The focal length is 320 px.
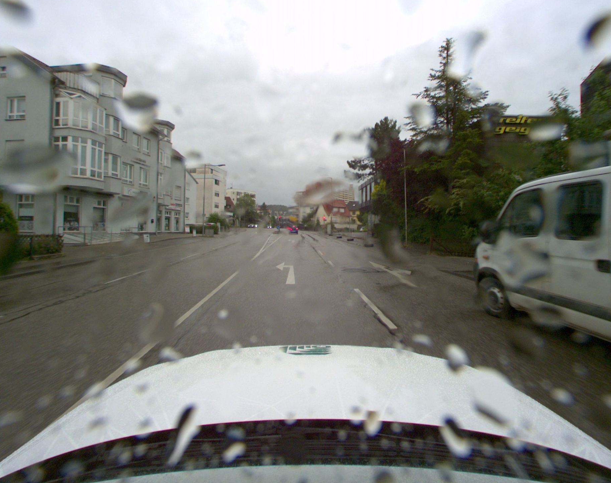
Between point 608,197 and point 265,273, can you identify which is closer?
point 608,197

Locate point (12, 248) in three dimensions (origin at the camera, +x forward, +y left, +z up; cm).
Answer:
(1147, 1056, -26)

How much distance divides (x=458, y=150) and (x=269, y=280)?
49.2 ft

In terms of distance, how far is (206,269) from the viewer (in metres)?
11.2

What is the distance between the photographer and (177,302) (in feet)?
21.1

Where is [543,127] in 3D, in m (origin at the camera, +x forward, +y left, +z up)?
(9.69, -7.17, 3.41)

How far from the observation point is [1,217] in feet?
37.1

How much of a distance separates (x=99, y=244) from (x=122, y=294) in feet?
51.9

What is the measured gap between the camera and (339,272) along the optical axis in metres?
10.2

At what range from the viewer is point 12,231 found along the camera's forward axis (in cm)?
1132

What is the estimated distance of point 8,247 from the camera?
11.3 meters

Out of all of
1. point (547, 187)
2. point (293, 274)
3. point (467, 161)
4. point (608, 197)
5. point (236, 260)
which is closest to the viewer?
point (608, 197)

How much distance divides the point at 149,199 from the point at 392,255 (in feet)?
77.5

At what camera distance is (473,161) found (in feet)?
54.8

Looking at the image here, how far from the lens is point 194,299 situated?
6688 millimetres

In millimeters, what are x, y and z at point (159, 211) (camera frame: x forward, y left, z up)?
(36621, 16822, 3406)

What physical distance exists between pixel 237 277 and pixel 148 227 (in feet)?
77.8

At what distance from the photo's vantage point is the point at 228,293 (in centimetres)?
714

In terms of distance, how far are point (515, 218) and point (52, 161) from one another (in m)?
24.4

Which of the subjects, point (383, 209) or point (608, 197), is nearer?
point (608, 197)

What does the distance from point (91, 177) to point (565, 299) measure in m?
24.0

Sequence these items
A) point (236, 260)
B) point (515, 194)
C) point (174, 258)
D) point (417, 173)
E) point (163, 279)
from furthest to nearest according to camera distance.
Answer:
point (417, 173), point (174, 258), point (236, 260), point (163, 279), point (515, 194)
